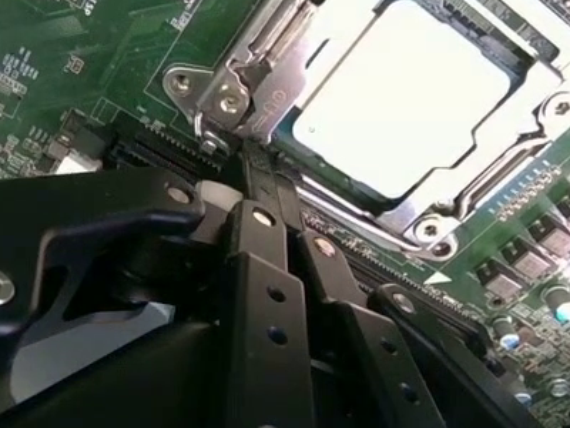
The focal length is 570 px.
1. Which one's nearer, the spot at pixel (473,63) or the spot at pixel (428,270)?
spot at pixel (473,63)
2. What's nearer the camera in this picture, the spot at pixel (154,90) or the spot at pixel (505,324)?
spot at pixel (154,90)
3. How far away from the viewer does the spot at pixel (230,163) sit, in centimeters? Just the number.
14.7
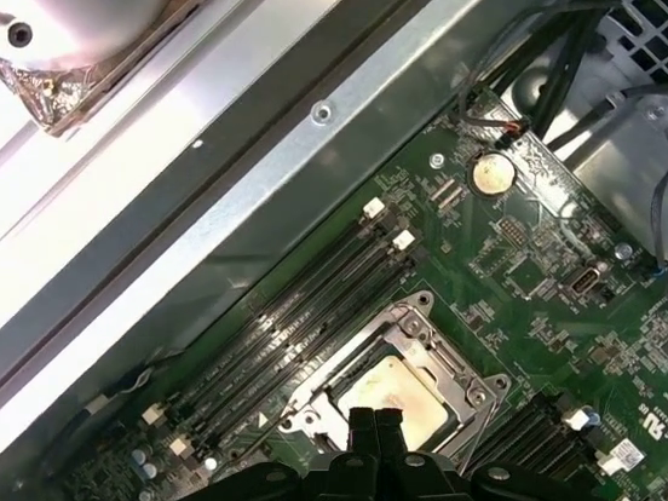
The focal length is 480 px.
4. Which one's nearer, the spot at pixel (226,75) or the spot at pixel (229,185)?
spot at pixel (229,185)
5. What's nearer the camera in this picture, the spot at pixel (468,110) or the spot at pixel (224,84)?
spot at pixel (468,110)
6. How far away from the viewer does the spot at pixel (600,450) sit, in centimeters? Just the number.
23.1
